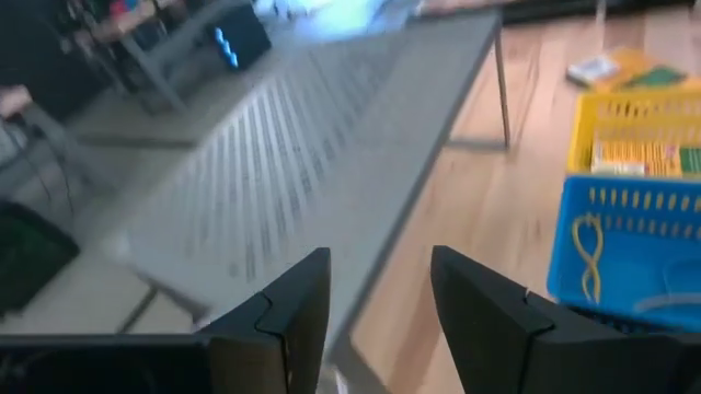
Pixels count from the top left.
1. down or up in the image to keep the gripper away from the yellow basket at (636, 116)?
down
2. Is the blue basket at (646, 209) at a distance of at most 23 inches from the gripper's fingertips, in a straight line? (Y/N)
Y
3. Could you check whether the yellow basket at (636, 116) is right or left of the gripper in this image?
right
